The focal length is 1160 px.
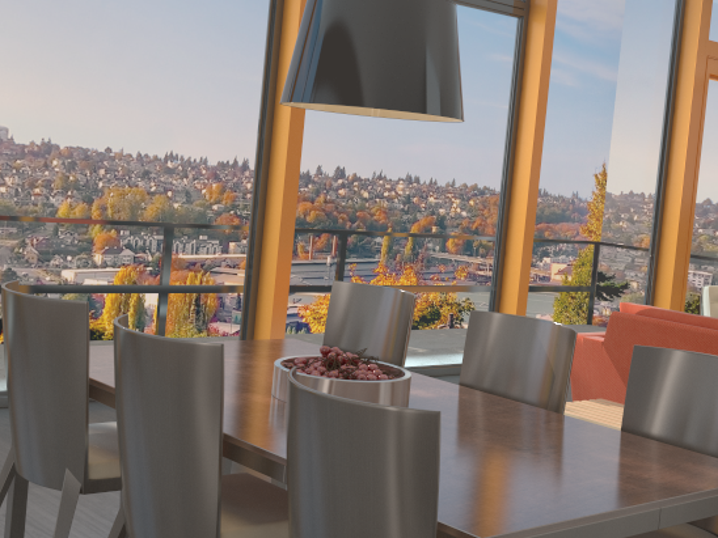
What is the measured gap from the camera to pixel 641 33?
30.7 ft

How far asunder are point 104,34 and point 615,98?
179 inches

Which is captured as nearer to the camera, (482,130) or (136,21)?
(136,21)

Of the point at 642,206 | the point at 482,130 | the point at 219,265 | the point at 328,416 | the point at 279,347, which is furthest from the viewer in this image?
the point at 642,206

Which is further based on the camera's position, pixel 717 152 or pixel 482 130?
pixel 717 152

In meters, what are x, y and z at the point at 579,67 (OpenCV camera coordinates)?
(1.71, -1.56, 8.90)

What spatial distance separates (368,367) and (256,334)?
3.59m

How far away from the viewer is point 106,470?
3.56 m

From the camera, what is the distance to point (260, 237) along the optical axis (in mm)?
7081

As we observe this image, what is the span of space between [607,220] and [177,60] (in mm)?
4199

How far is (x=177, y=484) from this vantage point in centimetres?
297

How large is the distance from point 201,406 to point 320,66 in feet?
3.42

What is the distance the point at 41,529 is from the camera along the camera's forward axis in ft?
14.2

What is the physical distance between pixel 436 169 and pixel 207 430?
17.4ft

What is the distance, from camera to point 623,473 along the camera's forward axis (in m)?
3.01

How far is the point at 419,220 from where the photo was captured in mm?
7990

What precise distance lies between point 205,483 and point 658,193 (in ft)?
24.6

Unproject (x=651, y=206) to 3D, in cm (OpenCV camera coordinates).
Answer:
(248, -53, 974)

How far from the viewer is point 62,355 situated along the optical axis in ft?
11.3

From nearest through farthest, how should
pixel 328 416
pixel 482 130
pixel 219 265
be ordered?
pixel 328 416
pixel 219 265
pixel 482 130

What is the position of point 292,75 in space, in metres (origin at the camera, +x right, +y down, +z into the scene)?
(-0.20, -0.57, 3.41)

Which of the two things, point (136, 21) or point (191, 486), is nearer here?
point (191, 486)

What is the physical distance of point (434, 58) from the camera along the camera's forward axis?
3.33m
